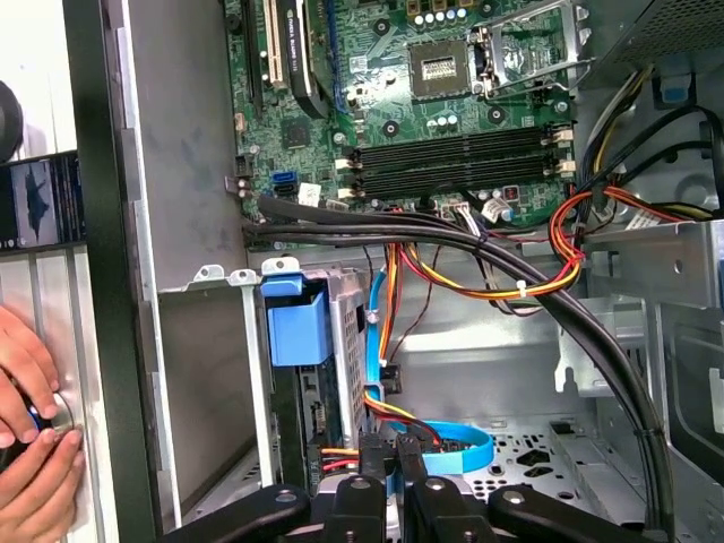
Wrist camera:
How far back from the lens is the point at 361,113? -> The distance from the camera to the point at 361,113 comes out to 12.9 inches.
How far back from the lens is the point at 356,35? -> The distance from the camera to the point at 356,35 comes out to 13.0 inches.
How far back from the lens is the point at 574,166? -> The distance from the camera to the point at 574,166 comes out to 11.4 inches.
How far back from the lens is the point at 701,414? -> The distance from the camera to the point at 701,414 comes out to 10.1 inches.
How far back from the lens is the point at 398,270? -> The distance from the camera to the point at 398,270 comes out to 10.8 inches.
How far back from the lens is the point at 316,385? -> The distance from the camera to the point at 316,385 comes out to 8.0 inches.
